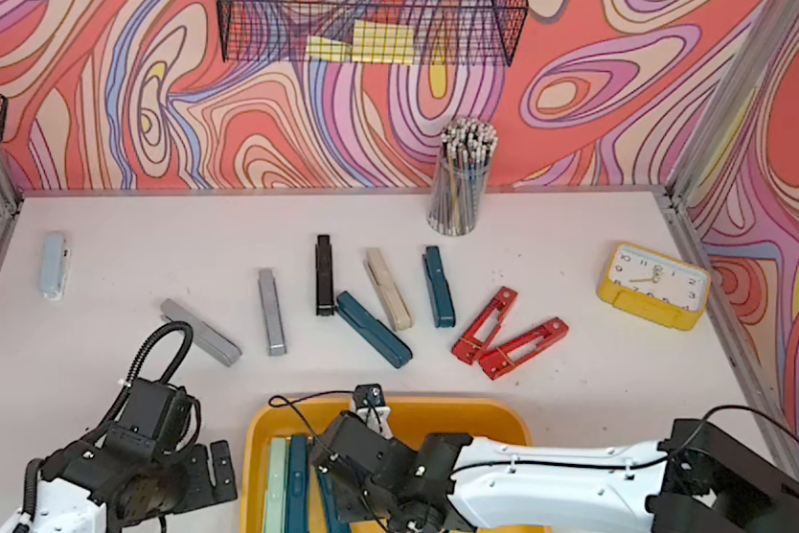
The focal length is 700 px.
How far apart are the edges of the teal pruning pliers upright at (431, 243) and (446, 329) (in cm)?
14.9
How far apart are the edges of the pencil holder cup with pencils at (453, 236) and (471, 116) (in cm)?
20.1
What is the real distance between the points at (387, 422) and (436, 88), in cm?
56.7
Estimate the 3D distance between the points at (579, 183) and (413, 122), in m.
0.343
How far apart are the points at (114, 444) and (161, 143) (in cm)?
65.1
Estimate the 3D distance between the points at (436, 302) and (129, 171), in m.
0.585
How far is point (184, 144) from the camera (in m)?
1.193
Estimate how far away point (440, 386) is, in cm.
99.9
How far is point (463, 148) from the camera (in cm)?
103.9
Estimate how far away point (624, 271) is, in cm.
109.2
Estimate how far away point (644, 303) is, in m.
1.049
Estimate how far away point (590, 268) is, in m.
1.125
